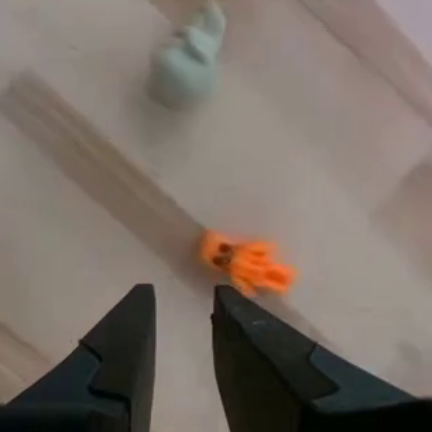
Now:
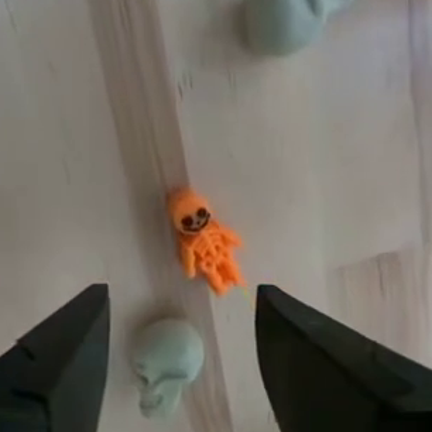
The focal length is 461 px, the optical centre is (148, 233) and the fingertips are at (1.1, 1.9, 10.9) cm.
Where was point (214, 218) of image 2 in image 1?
[238, 243]
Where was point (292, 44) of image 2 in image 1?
[202, 93]
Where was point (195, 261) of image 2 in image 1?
[245, 283]
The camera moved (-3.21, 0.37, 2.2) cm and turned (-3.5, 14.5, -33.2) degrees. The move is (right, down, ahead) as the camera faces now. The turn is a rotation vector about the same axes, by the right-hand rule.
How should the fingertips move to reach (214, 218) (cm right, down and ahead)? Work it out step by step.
In image 1: (238, 243)
Lens distortion: small
Corrected for the turn = (238, 243) rotated by (3.5, -14.5, 33.2) degrees = (115, 230)
Parallax in x = 115 - 214 = -99 px
Pixels from centre = 115 - 148 = -33 px
Depth = (focal length * move right - pixels from centre * move ahead) / parallax = (461 * (-3.21) - (-33) * 2.2) / (-99) = (-1479.81 - (-72.6)) / (-99) = -1407.21 / (-99) = 14.2 cm
Right of the camera = (x - centre x) * depth / focal length = (214 - 148) * 14.2 / 461 = 2.0 cm
Down from the camera = (y - centre y) * depth / focal length = (218 - 233) * 14.2 / 461 = -0.5 cm
Offset = (right, down, depth) - fingertips = (2.0, -0.5, 14.2) - (1.1, 1.9, 10.9) = (0.9, -2.4, 3.3) cm
Between the fingers? no
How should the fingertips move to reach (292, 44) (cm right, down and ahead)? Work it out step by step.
In image 1: (202, 93)
Lens distortion: small
Corrected for the turn = (202, 93) rotated by (3.5, -14.5, 33.2) degrees = (167, 86)
Parallax in x = 167 - 292 = -125 px
Pixels from centre = 167 - 148 = 19 px
Depth = (focal length * move right - pixels from centre * move ahead) / parallax = (461 * (-3.21) - 19 * 2.2) / (-125) = (-1479.81 - 41.8) / (-125) = -1521.61 / (-125) = 12.2 cm
Right of the camera = (x - centre x) * depth / focal length = (292 - 148) * 12.2 / 461 = 3.8 cm
Down from the camera = (y - centre y) * depth / focal length = (44 - 233) * 12.2 / 461 = -5.0 cm
Offset = (right, down, depth) - fingertips = (3.8, -5.0, 12.2) - (1.1, 1.9, 10.9) = (2.7, -6.9, 1.3) cm
Between the fingers? no
